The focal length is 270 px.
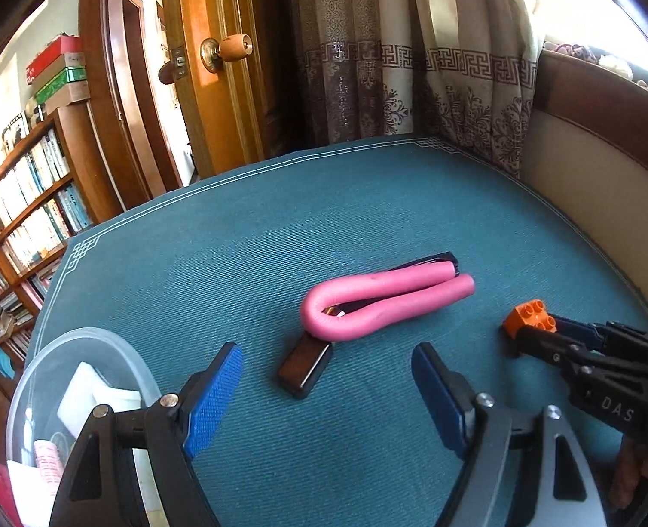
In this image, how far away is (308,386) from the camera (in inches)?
5.31

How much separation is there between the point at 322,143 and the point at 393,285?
0.582 metres

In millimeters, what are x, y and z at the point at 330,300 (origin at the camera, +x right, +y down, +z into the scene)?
(4, 21, 148)

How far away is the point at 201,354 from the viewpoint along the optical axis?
16.6 centimetres

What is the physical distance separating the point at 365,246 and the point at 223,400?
0.588 feet

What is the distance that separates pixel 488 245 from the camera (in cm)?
22.3

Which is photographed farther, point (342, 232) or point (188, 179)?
point (188, 179)

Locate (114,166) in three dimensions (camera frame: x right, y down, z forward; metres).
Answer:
(-0.881, -0.423, 0.794)

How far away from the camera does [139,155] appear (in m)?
0.861

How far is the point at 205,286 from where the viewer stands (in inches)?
8.48

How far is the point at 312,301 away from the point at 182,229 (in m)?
0.230

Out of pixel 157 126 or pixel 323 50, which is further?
pixel 157 126

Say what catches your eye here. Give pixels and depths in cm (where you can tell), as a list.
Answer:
- clear round container [74,339]
- pink foam tube [374,305]: 14.5 cm
- brick [530,317]: 13.9 cm

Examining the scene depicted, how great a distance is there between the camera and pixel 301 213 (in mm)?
283

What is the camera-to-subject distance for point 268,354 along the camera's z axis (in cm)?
16.5

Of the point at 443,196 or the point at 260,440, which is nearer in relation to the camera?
the point at 260,440

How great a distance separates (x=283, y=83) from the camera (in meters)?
0.660

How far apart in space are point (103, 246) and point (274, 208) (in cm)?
27.6
